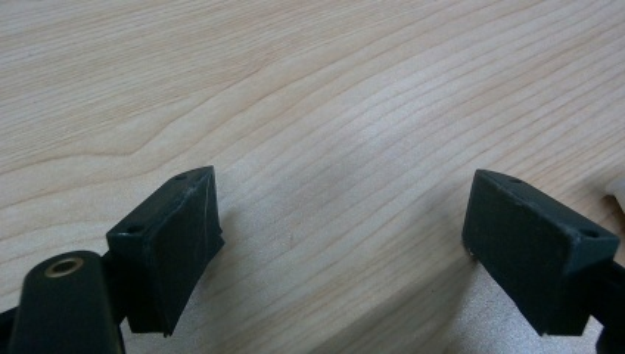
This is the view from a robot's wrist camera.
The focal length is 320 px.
- Work out how far the surface at (176, 167) is from the camera's viewpoint. Answer in inches.
- Approximately 4.4 in
- Work out how far the surface at (344, 62) is from the camera's viewpoint. Answer in inches.
- Approximately 5.3 in
- Work out how far the surface at (59, 142) is from the camera's viewpoint. Answer in inches.
- Approximately 4.6 in
- Work out how far the surface at (266, 56) is from the camera's viewpoint. Answer in inches.
- Approximately 5.4 in
- Work out how far the surface at (472, 251) is from the camera's viewpoint. Answer in inches.
- Approximately 3.8 in
- Work out how far the surface at (498, 39) is from the camera's viewpoint. Answer in inches.
- Approximately 5.6 in
- How far is the surface at (236, 98) from me, looking through this camera (inches)?
- Approximately 5.0 in
- how far the surface at (344, 62) from the surface at (176, 167)
Answer in inches.
- Approximately 3.1 in
